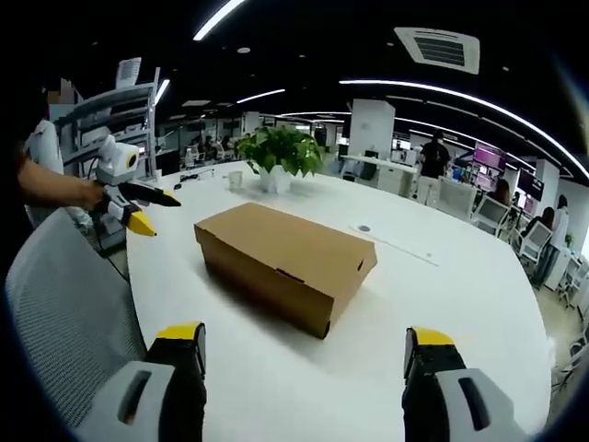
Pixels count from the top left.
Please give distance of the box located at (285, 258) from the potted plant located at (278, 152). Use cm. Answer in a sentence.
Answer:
I get 58 centimetres.
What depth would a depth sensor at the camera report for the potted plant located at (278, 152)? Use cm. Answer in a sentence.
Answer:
Its depth is about 71 centimetres.
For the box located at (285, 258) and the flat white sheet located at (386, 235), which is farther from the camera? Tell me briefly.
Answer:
the flat white sheet
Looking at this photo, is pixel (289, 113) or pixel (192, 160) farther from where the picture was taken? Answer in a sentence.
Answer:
Pixel (289, 113) is the more distant one.
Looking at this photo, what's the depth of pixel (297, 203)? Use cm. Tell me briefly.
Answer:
Estimated at 73 centimetres.
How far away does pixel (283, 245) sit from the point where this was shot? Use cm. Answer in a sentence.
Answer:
The depth is 29 centimetres.
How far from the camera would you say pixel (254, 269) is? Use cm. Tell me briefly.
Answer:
Maybe 26 centimetres.
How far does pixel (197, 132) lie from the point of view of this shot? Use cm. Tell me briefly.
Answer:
Depth: 506 centimetres.
